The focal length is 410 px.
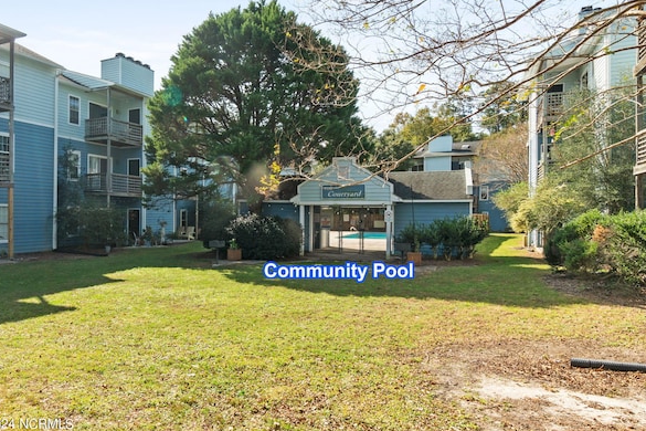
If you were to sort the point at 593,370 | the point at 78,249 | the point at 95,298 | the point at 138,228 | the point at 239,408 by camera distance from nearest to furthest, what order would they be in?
the point at 239,408
the point at 593,370
the point at 95,298
the point at 78,249
the point at 138,228

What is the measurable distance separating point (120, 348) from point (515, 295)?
8101 mm

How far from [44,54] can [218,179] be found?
12.1 m

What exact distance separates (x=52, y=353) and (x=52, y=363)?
16.1 inches

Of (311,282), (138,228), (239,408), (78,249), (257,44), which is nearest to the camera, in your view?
(239,408)

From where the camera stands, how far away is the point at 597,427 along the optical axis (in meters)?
3.55

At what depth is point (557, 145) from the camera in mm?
17568

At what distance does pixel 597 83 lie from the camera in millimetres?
17275

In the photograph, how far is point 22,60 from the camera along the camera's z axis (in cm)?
1759

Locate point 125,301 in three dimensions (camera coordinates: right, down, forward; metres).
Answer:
(-4.09, 1.77, 8.63)

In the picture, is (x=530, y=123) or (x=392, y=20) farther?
(x=530, y=123)

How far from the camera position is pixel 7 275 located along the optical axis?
12031mm

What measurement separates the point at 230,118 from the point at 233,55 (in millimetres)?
2501

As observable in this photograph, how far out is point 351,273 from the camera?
12956 millimetres

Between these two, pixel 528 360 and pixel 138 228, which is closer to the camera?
pixel 528 360

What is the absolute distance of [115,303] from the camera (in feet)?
27.6

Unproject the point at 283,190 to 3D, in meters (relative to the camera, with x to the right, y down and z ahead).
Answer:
(-1.85, -1.16, 19.26)

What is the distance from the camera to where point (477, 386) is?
446 cm

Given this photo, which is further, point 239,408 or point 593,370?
point 593,370

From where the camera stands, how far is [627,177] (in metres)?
14.2

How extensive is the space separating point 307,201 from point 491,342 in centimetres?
1266

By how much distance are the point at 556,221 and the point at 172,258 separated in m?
15.1

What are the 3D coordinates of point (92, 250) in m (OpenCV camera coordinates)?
(-10.70, 1.61, 19.33)
